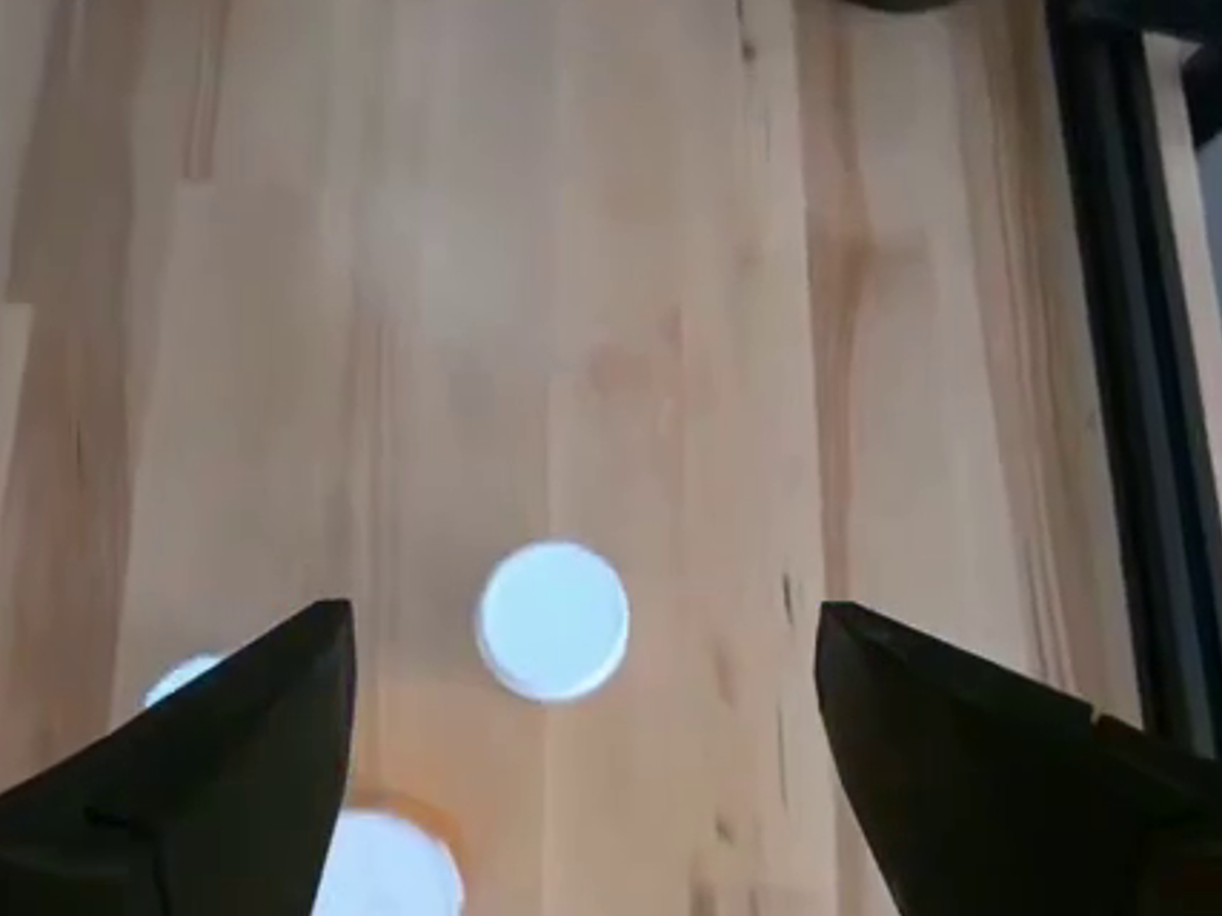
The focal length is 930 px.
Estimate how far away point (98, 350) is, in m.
0.31
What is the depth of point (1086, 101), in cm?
31.9
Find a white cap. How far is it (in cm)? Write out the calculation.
Pixel: (556, 602)
Edge pixels: (553, 542), (553, 699)
Span in pixels = 699 - 542 = 157 px
Actual span: about 3.7 cm
Distance = focal length * actual span / span in pixels = 930 * 3.7 / 157 = 21.9 cm
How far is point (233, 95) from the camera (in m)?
0.34
